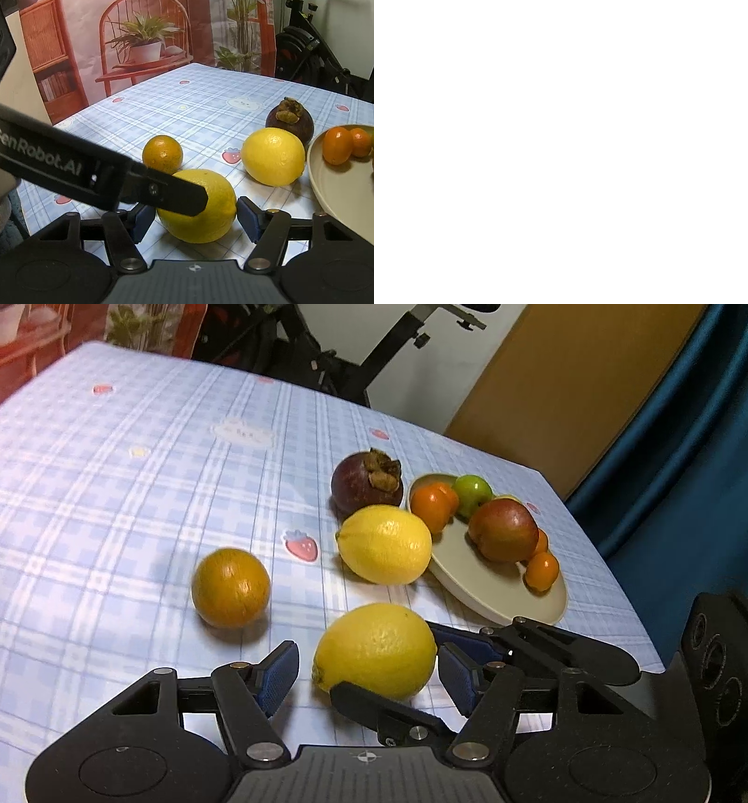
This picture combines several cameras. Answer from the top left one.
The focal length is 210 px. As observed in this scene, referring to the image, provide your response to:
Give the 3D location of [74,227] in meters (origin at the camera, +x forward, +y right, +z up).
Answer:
(0.074, -0.044, -0.029)

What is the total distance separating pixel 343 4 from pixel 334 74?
0.655m

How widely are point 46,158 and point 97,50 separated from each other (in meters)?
0.944

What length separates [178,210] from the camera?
0.117 metres

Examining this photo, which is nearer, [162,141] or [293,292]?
[293,292]

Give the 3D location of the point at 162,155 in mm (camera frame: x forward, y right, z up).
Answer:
(216, -24, -4)

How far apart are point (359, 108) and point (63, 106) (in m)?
1.076

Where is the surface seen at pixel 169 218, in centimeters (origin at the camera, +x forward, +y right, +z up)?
(12.8, -1.0, -4.0)

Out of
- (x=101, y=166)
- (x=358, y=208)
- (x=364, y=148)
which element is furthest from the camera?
(x=364, y=148)

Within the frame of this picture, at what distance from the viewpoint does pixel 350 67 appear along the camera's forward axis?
98.8 cm

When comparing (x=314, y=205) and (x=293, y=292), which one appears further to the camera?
(x=314, y=205)

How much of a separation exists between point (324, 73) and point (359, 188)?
106.4 cm

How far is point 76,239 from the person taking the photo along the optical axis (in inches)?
2.60

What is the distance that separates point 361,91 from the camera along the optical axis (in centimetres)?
77.3

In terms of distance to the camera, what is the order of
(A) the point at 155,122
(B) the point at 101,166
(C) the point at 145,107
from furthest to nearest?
(C) the point at 145,107 → (A) the point at 155,122 → (B) the point at 101,166

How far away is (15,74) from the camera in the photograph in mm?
708

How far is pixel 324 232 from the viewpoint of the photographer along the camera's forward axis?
0.068 m

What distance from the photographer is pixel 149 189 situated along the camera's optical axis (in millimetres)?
102

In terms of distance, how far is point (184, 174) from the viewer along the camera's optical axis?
14.0 cm

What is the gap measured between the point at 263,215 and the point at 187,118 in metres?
0.263

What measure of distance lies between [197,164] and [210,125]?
0.297 ft

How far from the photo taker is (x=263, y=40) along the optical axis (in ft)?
3.426

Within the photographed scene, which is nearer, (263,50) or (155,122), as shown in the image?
(155,122)
